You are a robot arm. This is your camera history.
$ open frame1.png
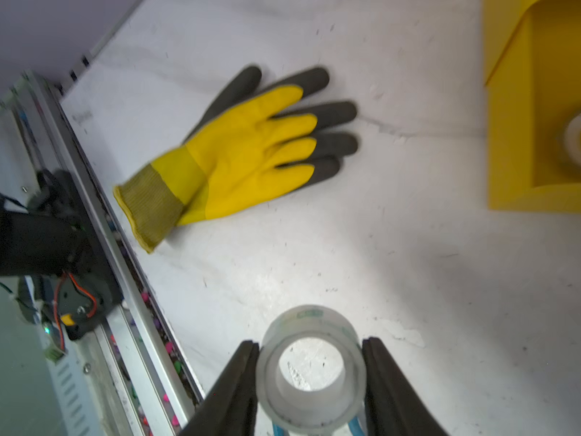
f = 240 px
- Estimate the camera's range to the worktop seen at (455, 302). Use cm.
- About 17.0cm.
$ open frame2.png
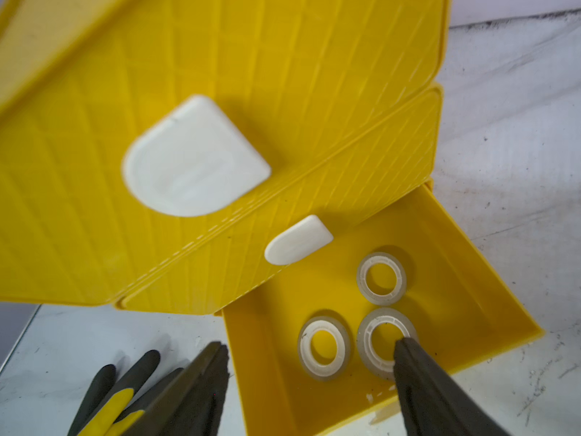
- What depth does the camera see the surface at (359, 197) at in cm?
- About 13.9cm.
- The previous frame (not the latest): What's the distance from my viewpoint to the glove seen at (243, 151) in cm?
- About 22.9cm.
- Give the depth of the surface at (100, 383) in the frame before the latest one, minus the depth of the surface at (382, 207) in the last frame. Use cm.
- 10.7cm.
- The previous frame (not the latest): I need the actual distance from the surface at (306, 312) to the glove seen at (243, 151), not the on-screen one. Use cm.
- About 17.2cm.
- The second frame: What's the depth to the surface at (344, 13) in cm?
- About 6.2cm.
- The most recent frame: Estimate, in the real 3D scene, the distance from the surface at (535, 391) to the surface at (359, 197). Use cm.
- About 17.1cm.
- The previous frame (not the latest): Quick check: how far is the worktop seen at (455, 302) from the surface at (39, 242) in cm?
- About 38.4cm.
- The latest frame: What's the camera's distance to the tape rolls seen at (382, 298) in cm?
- About 20.3cm.
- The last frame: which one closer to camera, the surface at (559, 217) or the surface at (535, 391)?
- The surface at (535, 391).
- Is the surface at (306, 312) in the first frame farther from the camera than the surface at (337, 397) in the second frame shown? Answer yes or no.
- No.
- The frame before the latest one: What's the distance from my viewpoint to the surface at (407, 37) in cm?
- About 21.3cm.
